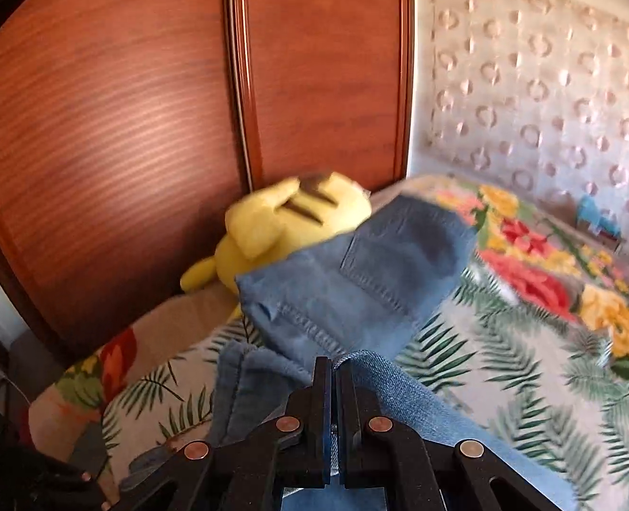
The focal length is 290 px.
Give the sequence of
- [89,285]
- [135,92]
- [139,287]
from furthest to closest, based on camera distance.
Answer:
[139,287]
[89,285]
[135,92]

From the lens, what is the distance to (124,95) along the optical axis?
0.42 metres

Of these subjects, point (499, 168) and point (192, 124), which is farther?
point (499, 168)

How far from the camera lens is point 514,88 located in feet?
4.29

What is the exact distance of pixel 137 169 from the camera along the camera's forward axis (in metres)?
0.51

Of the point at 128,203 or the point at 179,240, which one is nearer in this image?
the point at 128,203

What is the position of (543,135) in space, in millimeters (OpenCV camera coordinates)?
(1341, -786, 1307)

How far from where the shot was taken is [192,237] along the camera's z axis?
2.227 feet

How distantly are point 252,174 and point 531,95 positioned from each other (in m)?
1.71

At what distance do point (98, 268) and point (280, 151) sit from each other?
0.52 metres

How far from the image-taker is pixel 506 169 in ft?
5.29

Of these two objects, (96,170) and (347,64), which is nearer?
(96,170)

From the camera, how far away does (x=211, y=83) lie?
0.54m

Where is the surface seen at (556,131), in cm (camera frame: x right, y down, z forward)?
(139.4, -80.1, 122.1)

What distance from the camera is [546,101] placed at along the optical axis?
1183 mm

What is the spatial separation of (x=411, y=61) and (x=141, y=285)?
3.692 ft

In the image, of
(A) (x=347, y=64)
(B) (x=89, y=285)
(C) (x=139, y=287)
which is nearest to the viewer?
(B) (x=89, y=285)

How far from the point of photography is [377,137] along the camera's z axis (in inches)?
38.40

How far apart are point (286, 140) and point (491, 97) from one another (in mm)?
1550

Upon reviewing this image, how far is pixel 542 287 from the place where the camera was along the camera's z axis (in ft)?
2.56

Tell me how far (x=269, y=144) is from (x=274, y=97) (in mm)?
121

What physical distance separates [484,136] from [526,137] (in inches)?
11.70

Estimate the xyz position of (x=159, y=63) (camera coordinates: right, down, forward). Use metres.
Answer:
(-0.300, -0.383, 0.434)
